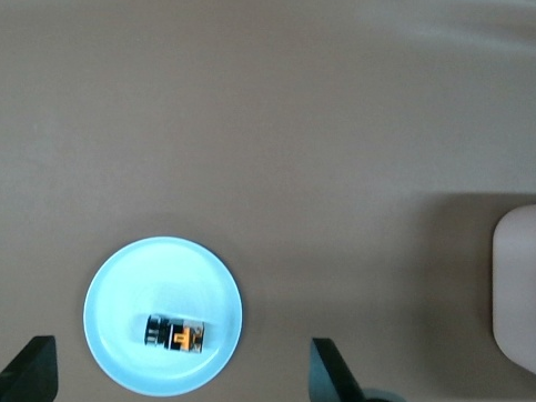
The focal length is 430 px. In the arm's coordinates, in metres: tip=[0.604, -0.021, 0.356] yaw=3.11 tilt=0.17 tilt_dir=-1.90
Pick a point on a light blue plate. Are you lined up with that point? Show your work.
Light blue plate: pixel (170, 277)
Spot straight below the gripper: (187, 273)
Gap right in the picture ≈ -0.021 m
Gap up in the picture ≈ -0.004 m
Picture right, in the arm's axes = (cos(yaw), sin(yaw)) = (cos(3.11), sin(3.11)) = (-1.000, 0.032)
Picture up, in the arm's axes = (-sin(yaw), cos(yaw)) = (-0.032, -1.000)
Move = gap right × picture right + gap up × picture up = -0.021 × (-1.000, 0.032) + (-0.004) × (-0.032, -1.000) = (0.021, 0.003) m
Target = tip + move = (0.604, -0.021) + (0.021, 0.003) = (0.625, -0.018) m
Distance to move = √(0.021² + 0.003²) = 0.021 m
Lined up (within 0.02 m)? 0.021 ≥ 0.02, so no
